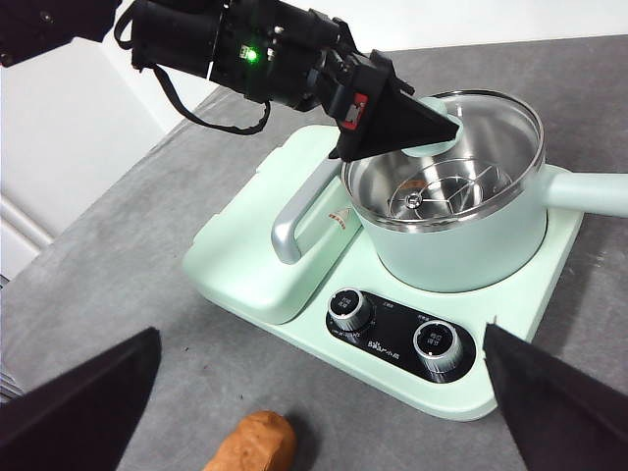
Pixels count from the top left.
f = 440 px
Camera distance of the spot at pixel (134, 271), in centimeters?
67 cm.
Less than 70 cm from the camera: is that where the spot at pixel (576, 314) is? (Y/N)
Y.
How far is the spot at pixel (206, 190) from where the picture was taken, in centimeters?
75 cm.
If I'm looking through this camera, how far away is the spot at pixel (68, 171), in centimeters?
140 cm.
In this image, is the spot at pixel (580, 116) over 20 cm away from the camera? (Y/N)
Y.
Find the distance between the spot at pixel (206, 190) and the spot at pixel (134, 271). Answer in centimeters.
17 cm.
